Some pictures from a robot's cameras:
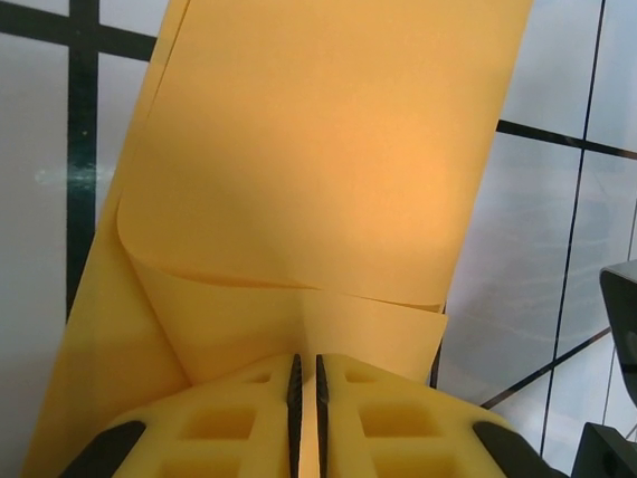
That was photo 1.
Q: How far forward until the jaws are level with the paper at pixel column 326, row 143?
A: 22 mm
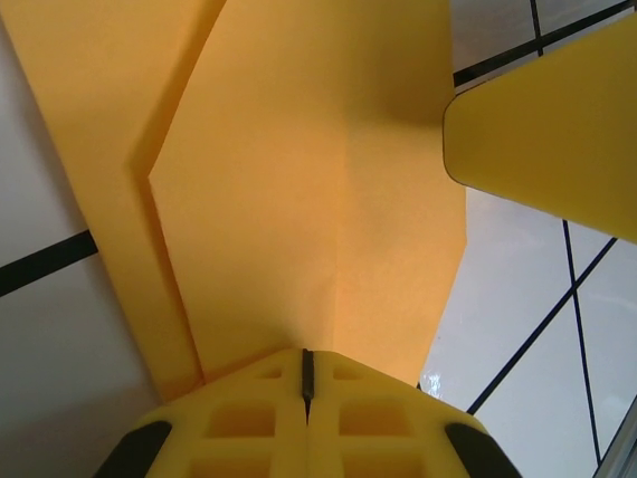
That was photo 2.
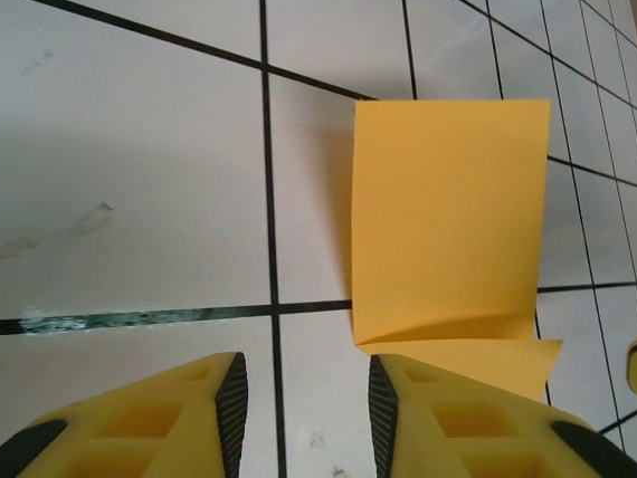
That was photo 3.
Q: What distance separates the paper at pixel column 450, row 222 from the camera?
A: 191 mm
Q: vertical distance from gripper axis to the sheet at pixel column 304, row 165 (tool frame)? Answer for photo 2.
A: Up: 40 mm
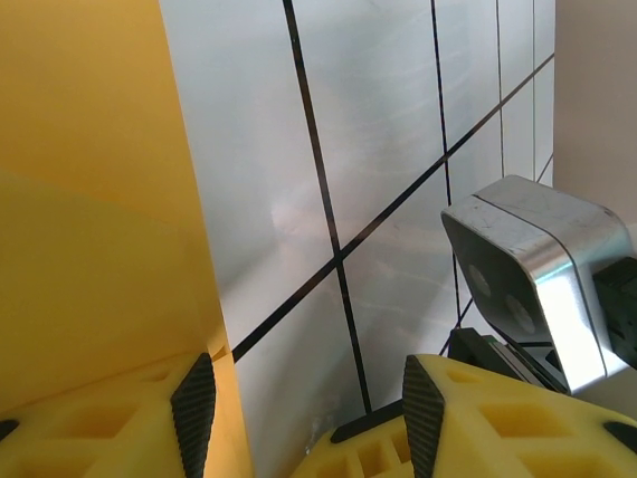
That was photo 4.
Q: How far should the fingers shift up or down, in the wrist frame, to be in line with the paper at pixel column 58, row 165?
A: Up: 47 mm
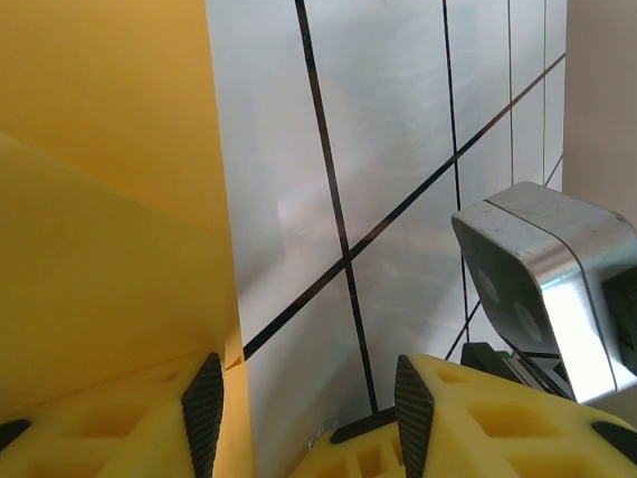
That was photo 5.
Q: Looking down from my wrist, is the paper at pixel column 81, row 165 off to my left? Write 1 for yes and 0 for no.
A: 1
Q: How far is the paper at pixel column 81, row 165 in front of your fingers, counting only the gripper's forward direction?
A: 9 mm
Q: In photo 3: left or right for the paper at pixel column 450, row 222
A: Right
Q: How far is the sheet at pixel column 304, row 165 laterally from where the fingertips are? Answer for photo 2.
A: Left: 1 mm
